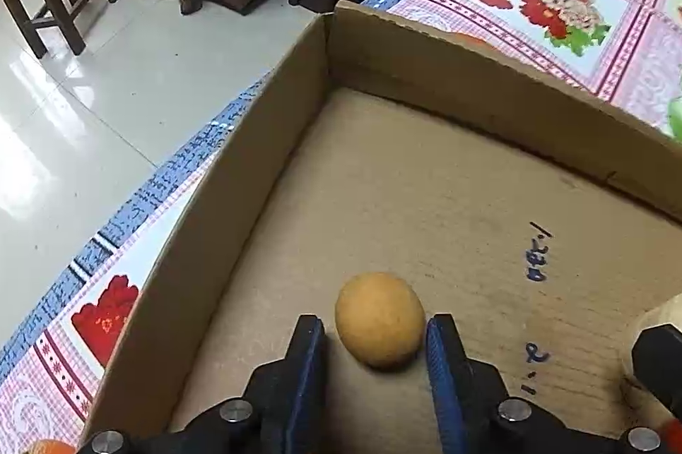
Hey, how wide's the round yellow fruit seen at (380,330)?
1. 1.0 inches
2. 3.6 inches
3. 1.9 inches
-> 1
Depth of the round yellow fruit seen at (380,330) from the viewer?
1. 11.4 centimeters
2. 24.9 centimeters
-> 1
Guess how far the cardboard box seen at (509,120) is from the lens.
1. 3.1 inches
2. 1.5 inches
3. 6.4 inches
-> 3
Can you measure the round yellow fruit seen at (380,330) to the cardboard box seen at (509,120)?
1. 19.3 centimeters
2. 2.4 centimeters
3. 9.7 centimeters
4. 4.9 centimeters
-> 3
